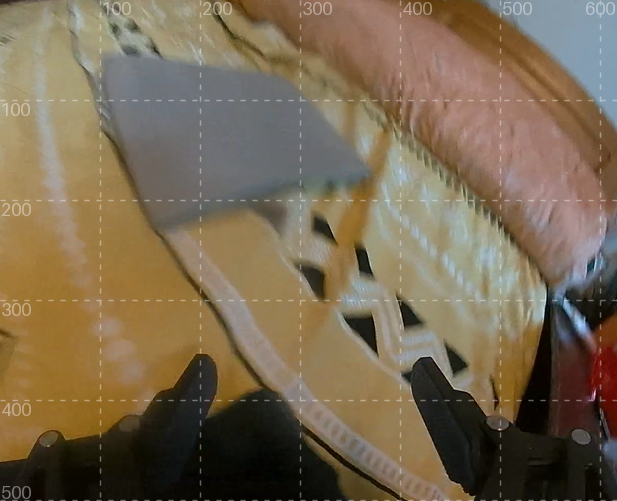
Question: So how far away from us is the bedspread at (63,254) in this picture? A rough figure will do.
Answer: 19 centimetres.

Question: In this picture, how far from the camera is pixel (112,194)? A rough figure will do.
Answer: Pixel (112,194) sits about 25 centimetres away.

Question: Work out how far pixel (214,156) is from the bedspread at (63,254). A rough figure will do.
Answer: Roughly 19 centimetres in a straight line.

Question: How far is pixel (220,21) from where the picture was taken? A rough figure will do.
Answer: It's 72 centimetres away.

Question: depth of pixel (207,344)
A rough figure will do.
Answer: It's about 21 centimetres away.

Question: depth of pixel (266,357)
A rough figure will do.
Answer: 23 centimetres from the camera.

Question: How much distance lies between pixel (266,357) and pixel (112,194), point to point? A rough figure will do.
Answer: Approximately 20 centimetres.

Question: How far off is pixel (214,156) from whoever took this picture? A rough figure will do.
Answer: Depth: 32 centimetres.

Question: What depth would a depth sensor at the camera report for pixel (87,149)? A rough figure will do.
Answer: 26 centimetres, roughly.

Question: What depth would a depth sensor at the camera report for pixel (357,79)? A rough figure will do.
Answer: About 59 centimetres from the camera.

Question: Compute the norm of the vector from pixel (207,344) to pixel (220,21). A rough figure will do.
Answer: It's about 92 centimetres.

